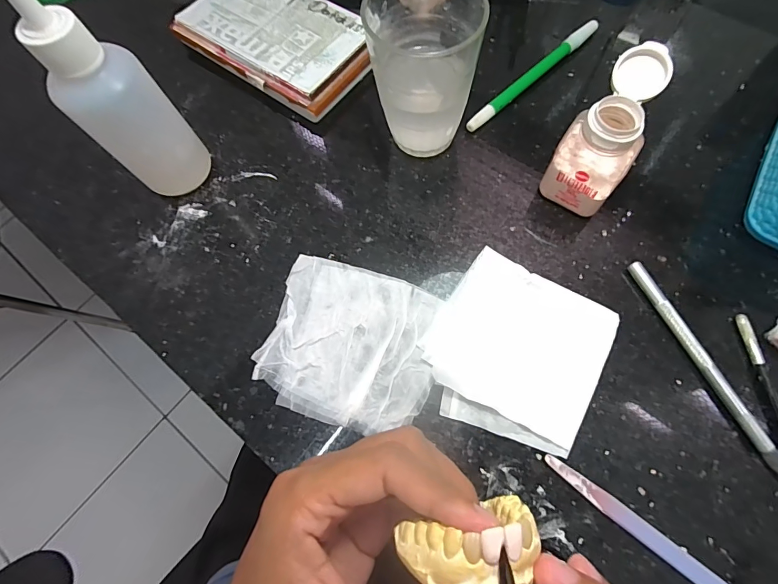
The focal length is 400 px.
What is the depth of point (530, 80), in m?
0.301
